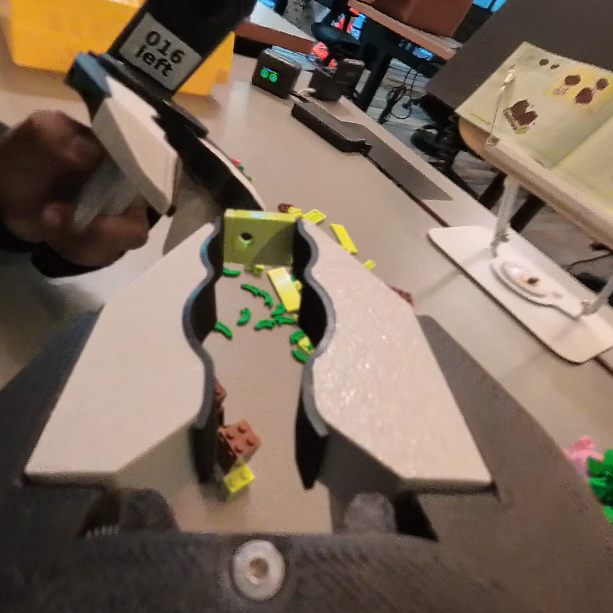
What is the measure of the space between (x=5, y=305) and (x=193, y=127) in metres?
0.160

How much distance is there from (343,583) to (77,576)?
2.9 cm

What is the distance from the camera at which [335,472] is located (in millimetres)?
76

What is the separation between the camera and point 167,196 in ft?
0.459

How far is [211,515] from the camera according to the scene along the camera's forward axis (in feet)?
0.764

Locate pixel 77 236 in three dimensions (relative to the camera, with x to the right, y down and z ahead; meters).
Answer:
(-0.124, -0.039, 0.224)

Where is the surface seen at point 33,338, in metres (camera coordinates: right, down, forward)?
(-0.165, 0.018, 0.253)

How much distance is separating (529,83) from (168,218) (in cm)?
42.4

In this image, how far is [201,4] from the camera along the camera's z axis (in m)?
0.223

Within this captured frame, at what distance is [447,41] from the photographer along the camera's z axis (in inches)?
91.27

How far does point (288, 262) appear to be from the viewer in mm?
145

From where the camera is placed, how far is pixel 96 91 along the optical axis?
0.165m

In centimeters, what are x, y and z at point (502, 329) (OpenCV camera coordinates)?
(20.2, 1.9, 50.1)

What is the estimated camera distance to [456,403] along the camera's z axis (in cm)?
8.0

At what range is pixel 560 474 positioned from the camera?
7.1 centimetres
